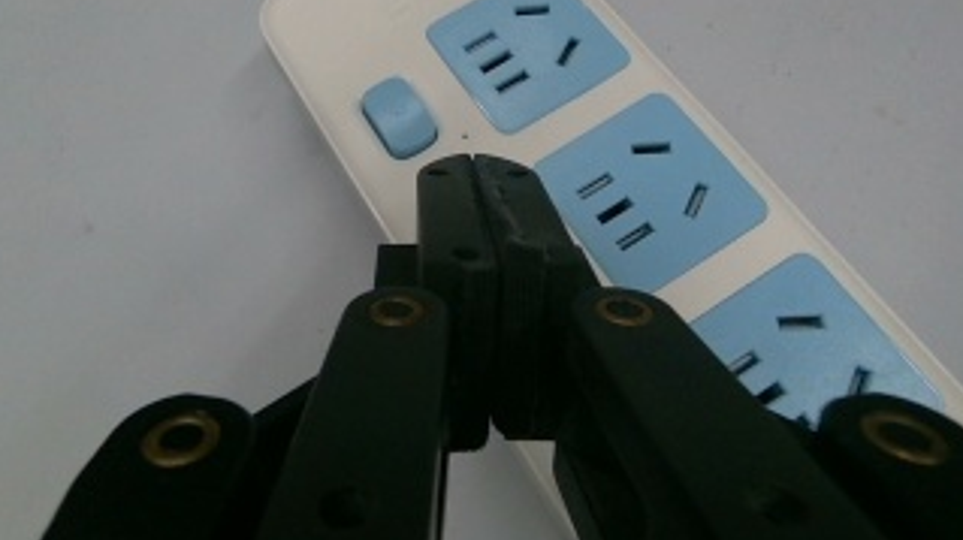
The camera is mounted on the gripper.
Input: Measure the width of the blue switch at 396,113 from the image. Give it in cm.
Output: 1.1 cm
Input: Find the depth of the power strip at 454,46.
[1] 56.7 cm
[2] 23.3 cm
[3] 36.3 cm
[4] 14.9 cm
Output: 4
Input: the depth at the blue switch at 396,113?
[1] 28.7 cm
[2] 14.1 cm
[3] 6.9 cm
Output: 2
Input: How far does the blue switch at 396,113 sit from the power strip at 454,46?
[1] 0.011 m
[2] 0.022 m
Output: 2
